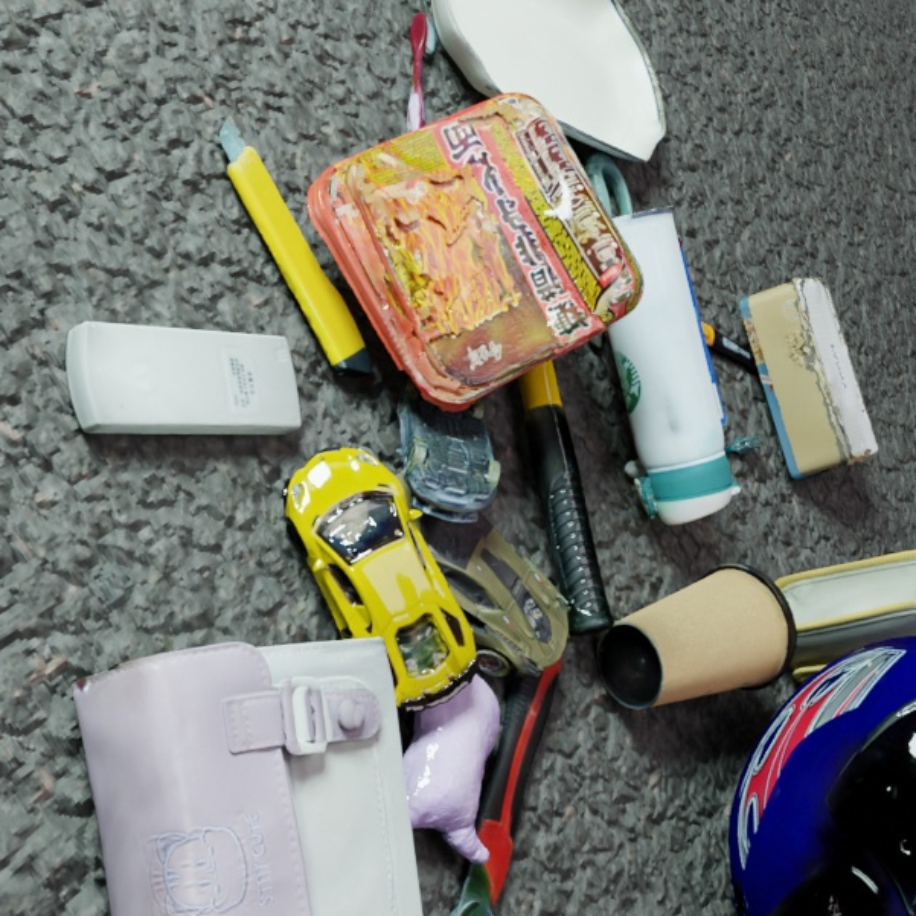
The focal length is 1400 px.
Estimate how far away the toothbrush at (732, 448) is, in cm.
110.0
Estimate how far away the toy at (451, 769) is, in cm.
80.1
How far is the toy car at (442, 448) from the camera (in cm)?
84.2
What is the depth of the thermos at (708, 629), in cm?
97.7
